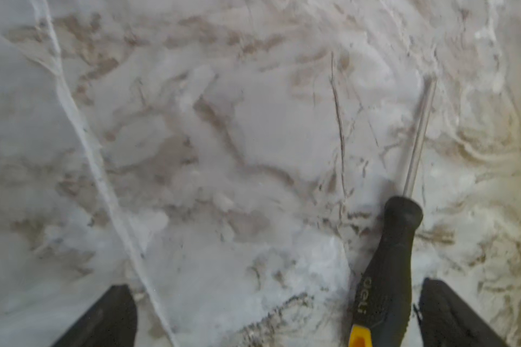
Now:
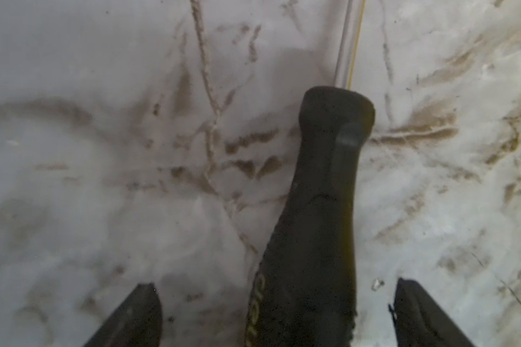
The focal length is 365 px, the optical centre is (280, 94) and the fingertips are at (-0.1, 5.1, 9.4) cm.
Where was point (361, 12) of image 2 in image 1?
[416, 167]
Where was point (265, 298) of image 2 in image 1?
[373, 287]
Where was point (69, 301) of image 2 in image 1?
[270, 270]
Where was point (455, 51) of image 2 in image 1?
[455, 200]
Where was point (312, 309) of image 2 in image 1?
[395, 298]
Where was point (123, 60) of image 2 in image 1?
[310, 159]
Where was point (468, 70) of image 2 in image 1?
[461, 212]
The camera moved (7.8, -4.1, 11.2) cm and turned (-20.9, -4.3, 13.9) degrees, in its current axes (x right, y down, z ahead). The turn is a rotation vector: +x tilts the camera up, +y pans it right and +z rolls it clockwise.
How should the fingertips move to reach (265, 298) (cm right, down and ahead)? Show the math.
In image 1: (373, 287)
Lens distortion: small
Without the rotation = (373, 287) rotated by (20.9, 4.3, -13.9) degrees = (417, 114)
Disparity in y = 114 - 298 = -184 px
Pixels from centre = 114 - 94 = 20 px
Depth = (focal length × move down - pixels from centre × move ahead) / disparity = (365 × (-4.1) - 20 × 11.2) / (-184) = (-1496.5 - 224) / (-184) = -1720.5 / (-184) = 9.4 cm
Right of the camera ≈ -0.4 cm
Down from the camera ≈ 4.9 cm
From the fingertips = (right, down, depth) - fingertips = (-0.4, 4.9, 9.4) - (-0.1, 5.1, 9.4) = (-0.3, -0.2, 0.0) cm
Between the fingers? yes
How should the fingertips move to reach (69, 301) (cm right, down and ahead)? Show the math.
In image 1: (270, 270)
Lens distortion: small
Without the rotation = (270, 270) rotated by (20.9, 4.3, -13.9) degrees = (321, 121)
Disparity in x = 321 - 69 = 252 px
Pixels from centre = 321 - 280 = 41 px
Depth = (focal length × move right - pixels from centre × move ahead) / disparity = (365 × 7.8 - 41 × 11.2) / 252 = (2847 - 459.2) / 252 = 2387.8 / 252 = 9.5 cm
Right of the camera ≈ -5.5 cm
Down from the camera ≈ 5.0 cm
From the fingertips = (right, down, depth) - fingertips = (-5.5, 5.0, 9.5) - (-0.1, 5.1, 9.4) = (-5.4, -0.1, 0.1) cm
Between the fingers? no
